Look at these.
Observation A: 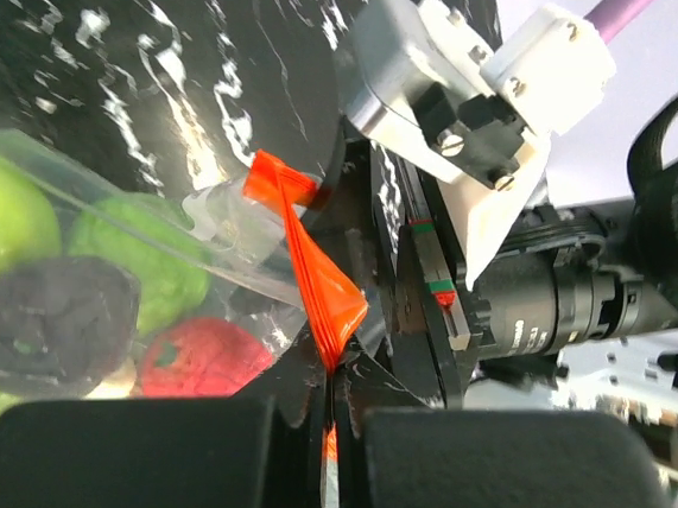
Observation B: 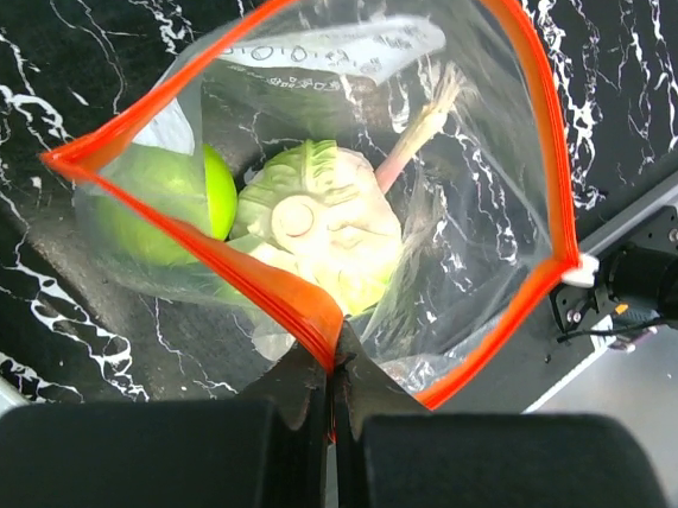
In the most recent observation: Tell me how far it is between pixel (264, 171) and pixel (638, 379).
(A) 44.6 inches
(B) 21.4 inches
B
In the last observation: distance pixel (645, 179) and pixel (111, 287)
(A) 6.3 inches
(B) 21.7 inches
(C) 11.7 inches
B
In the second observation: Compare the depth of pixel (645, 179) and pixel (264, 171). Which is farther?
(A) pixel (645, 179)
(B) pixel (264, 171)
A
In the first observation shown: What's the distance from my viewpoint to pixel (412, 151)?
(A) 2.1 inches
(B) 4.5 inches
B
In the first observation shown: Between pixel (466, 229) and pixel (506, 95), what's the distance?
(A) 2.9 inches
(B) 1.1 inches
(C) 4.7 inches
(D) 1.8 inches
D
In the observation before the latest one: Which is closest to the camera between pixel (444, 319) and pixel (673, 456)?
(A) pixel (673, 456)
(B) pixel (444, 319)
B
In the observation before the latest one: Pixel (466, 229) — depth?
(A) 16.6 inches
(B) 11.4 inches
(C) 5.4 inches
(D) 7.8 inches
C
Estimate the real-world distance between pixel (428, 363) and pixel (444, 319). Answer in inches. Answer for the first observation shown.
0.5 inches.
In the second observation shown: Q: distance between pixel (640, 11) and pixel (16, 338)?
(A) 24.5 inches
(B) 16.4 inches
A
